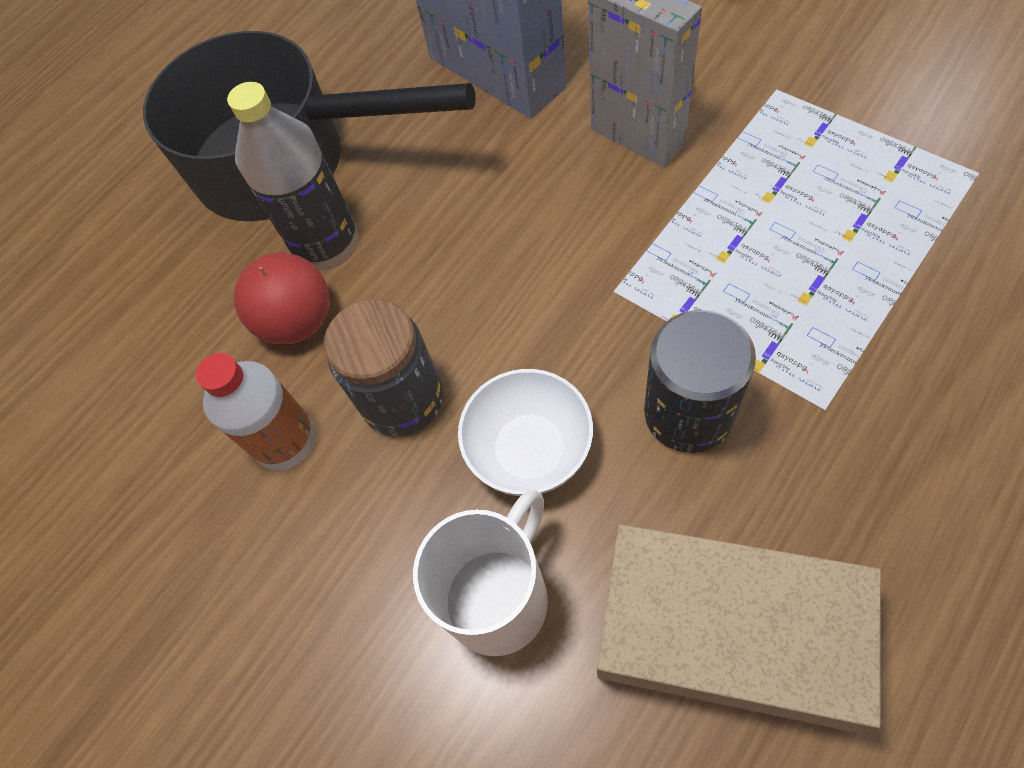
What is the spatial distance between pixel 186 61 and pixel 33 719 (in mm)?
620

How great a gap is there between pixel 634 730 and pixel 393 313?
35.1 cm

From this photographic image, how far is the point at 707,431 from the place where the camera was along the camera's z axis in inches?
22.92

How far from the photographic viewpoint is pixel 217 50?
0.79 metres

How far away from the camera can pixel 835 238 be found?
70.2cm

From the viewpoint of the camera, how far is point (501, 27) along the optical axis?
72.8cm

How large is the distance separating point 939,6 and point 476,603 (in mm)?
785

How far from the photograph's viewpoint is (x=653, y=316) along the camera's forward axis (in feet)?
2.25

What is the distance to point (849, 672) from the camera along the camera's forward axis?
485 millimetres

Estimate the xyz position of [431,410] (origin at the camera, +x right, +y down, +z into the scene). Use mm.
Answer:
(-68, 23, 648)

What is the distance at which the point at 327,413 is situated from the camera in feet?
2.23

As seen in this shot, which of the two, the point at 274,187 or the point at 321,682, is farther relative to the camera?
the point at 274,187

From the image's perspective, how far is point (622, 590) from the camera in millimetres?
523

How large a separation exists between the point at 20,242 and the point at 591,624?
2.337 ft

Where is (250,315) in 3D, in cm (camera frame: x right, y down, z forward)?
(-22.7, -5.9, 66.1)

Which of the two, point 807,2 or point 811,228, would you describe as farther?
point 807,2

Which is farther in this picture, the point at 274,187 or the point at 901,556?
the point at 274,187

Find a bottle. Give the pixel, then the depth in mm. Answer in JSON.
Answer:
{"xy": [255, 411], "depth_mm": 577}

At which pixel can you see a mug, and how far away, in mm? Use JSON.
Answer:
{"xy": [484, 577], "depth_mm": 596}
